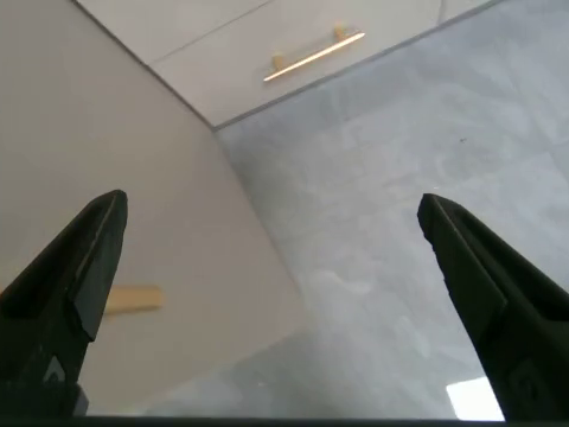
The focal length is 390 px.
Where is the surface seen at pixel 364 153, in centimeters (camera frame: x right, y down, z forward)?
(15.0, -11.3, 75.5)

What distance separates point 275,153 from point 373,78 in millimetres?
238

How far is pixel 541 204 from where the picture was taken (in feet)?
2.232

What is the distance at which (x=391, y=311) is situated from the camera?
68.3 centimetres

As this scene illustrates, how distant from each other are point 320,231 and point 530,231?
0.341 meters

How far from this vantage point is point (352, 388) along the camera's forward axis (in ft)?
2.214

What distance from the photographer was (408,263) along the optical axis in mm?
703

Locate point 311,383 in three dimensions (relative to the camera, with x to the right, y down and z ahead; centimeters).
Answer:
(4.6, 30.0, 69.0)

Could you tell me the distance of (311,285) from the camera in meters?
0.724

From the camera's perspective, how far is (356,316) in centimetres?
69.3

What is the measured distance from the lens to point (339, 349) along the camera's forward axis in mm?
690

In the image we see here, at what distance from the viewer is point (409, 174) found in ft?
2.396

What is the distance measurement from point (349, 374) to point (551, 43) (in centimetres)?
67.6

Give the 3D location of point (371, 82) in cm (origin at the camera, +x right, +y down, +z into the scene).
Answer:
(16.7, -25.5, 77.3)

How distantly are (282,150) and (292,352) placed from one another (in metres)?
0.391

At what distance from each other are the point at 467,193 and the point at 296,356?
0.415 metres

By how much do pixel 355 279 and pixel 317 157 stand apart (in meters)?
0.245

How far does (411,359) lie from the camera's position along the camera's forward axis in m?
0.664
